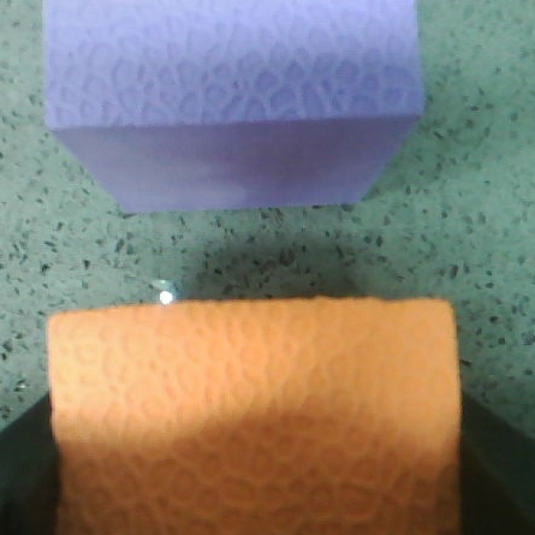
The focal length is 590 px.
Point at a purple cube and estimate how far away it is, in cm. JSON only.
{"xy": [194, 105], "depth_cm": 9.4}
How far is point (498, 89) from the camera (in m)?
0.15
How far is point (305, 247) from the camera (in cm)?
14.9
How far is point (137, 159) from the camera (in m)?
0.11
